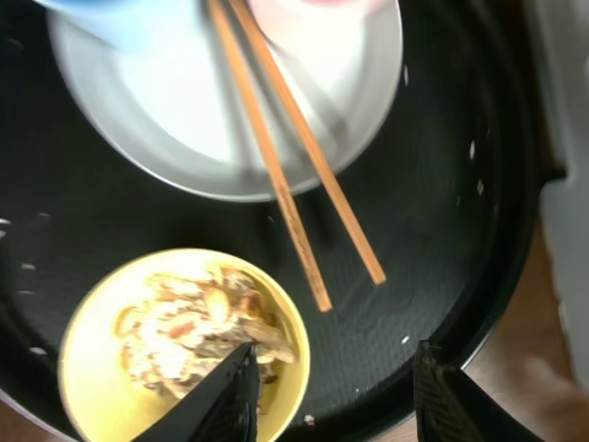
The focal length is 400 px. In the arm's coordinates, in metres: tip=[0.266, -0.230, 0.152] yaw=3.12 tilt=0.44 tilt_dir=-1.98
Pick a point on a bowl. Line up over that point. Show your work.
Bowl: pixel (113, 407)
Spot straight below the gripper: (293, 261)
Gap right in the picture ≈ -0.097 m
Gap up in the picture ≈ -0.070 m
Picture right, in the arm's axes = (cos(yaw), sin(yaw)) = (cos(3.12), sin(3.12)) = (-1.000, 0.022)
Picture up, in the arm's axes = (-sin(yaw), cos(yaw)) = (-0.022, -1.000)
Move = gap right · picture right + gap up · picture up = -0.097 · (-1.000, 0.022) + (-0.070) · (-0.022, -1.000) = (0.099, 0.068) m
Target = tip + move = (0.266, -0.230) + (0.099, 0.068) = (0.365, -0.162) m
Length of the move = √(0.099² + 0.068²) = 0.120 m
Lined up to begin with (within 0.02 m)? 0.120 ≥ 0.02, so no
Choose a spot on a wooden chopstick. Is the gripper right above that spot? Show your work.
Wooden chopstick: pixel (233, 53)
Spot straight below the gripper: (293, 261)
Gap right in the picture ≈ -0.035 m
Gap up in the picture ≈ 0.122 m
Picture right, in the arm's axes = (cos(yaw), sin(yaw)) = (cos(3.12), sin(3.12)) = (-1.000, 0.022)
Picture up, in the arm's axes = (-sin(yaw), cos(yaw)) = (-0.022, -1.000)
Move = gap right · picture right + gap up · picture up = -0.035 · (-1.000, 0.022) + 0.122 · (-0.022, -1.000) = (0.032, -0.123) m
Target = tip + move = (0.266, -0.230) + (0.032, -0.123) = (0.298, -0.353) m
Length of the move = √(0.032² + (-0.123)²) = 0.127 m
Lined up (within 0.02 m)? 0.127 ≥ 0.02, so no
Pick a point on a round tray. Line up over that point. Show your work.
Round tray: pixel (61, 213)
Spot straight below the gripper: (293, 261)
Gap right in the picture ≈ -0.135 m
Gap up in the picture ≈ 0.031 m
Picture right, in the arm's axes = (cos(yaw), sin(yaw)) = (cos(3.12), sin(3.12)) = (-1.000, 0.022)
Picture up, in the arm's axes = (-sin(yaw), cos(yaw)) = (-0.022, -1.000)
Move = gap right · picture right + gap up · picture up = -0.135 · (-1.000, 0.022) + 0.031 · (-0.022, -1.000) = (0.134, -0.034) m
Target = tip + move = (0.266, -0.230) + (0.134, -0.034) = (0.400, -0.264) m
Length of the move = √(0.134² + (-0.034)²) = 0.138 m
Lined up to begin with (within 0.02 m)? 0.138 ≥ 0.02, so no
